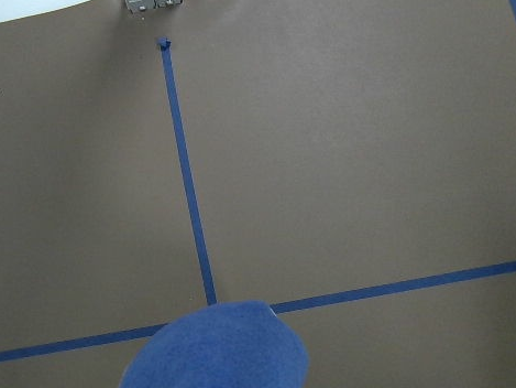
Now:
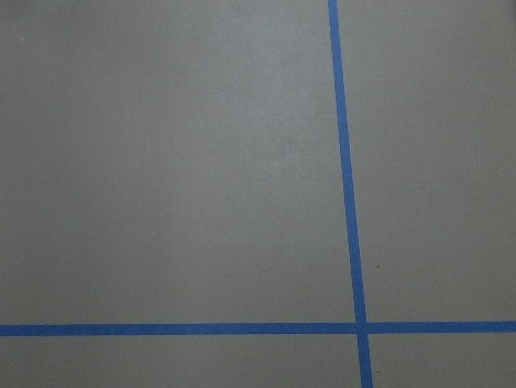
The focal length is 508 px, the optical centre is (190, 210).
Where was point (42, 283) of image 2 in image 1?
[299, 262]
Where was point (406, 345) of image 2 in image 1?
out of view
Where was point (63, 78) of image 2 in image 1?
[262, 74]
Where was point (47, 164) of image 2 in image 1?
[272, 155]
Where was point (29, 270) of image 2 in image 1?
[284, 253]
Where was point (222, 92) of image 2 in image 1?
[415, 58]
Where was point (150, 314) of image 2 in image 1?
[405, 273]
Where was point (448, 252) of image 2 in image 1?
out of view
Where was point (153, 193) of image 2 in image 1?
[377, 164]
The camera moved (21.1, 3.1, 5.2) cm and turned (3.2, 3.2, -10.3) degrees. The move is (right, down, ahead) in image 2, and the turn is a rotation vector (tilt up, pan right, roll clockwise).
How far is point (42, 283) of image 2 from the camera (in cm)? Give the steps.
In image 1: (299, 262)
Lens distortion: small
With the camera's turn undone = (299, 262) rotated by (-3.2, -3.2, 10.3) degrees = (257, 306)
Disparity in x = 257 - 42 = 215 px
Pixels from centre = 257 - 190 = 67 px
Depth = (focal length · move right - pixels from centre · move ahead) / disparity = (508 · 21.1 - 67 · 5.2) / 215 = (10718.8 - 348.4) / 215 = 10370.4 / 215 = 48.2 cm
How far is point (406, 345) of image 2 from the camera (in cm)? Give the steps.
In image 1: out of view, so can't triangulate
Depth by eye ≈ 46.3 cm
